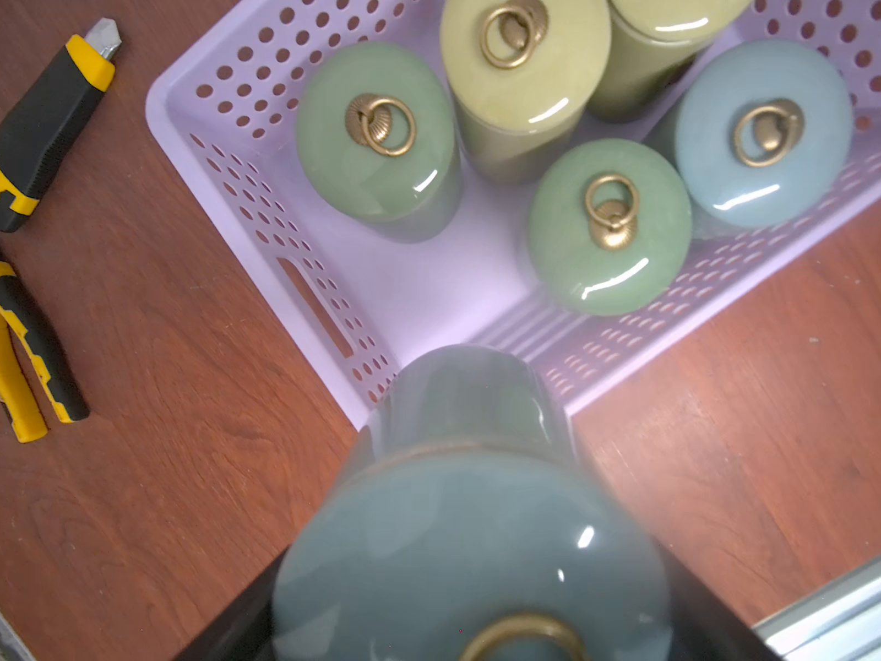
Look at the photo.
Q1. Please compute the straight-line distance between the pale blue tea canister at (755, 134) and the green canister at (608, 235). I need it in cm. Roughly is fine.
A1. About 8 cm

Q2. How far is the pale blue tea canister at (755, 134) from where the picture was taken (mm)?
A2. About 166 mm

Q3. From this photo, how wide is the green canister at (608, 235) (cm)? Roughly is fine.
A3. About 8 cm

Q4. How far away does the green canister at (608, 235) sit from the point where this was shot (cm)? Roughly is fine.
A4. About 17 cm

